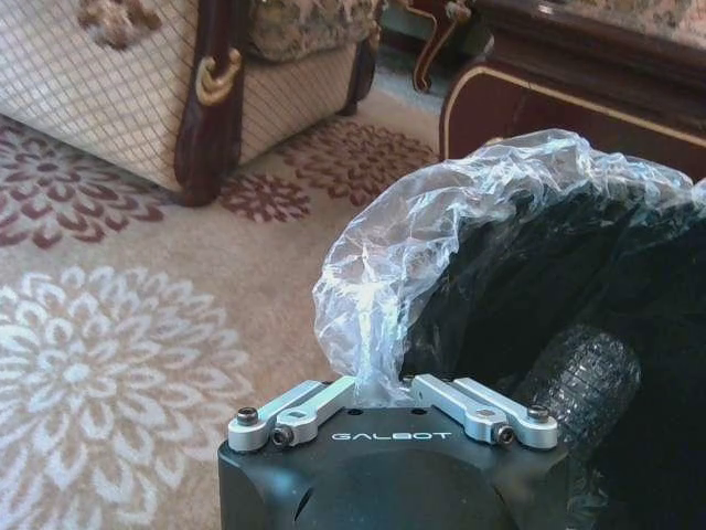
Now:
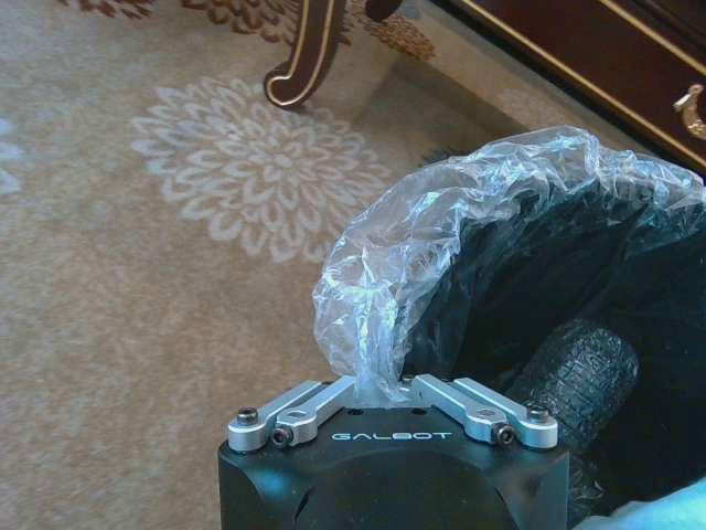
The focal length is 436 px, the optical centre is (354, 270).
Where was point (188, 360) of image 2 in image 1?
out of view
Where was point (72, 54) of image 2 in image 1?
[265, 261]
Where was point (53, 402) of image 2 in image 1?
out of view
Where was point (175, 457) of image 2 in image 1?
out of view
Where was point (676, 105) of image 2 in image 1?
out of view
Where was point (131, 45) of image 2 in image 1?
[303, 243]
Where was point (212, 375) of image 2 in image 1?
out of view
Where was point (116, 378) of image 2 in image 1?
out of view
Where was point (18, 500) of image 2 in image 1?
out of view
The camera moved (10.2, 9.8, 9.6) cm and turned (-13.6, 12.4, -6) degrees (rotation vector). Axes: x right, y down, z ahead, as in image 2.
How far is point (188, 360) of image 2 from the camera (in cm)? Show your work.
In image 1: out of view, so can't triangulate
Estimated depth ≈ 47.9 cm
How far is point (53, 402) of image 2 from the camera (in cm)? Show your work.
In image 1: out of view, so can't triangulate
Estimated depth ≈ 40.1 cm
